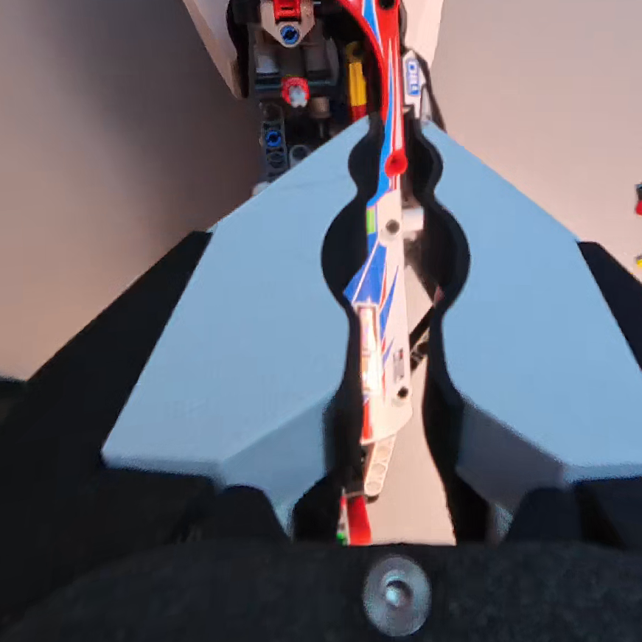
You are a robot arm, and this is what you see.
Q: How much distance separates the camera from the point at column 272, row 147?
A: 188 millimetres
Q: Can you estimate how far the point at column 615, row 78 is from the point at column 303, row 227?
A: 265 millimetres
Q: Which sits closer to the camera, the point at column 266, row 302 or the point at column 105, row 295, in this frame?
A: The point at column 266, row 302
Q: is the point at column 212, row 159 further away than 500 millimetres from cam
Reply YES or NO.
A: NO
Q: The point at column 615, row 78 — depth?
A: 277 millimetres
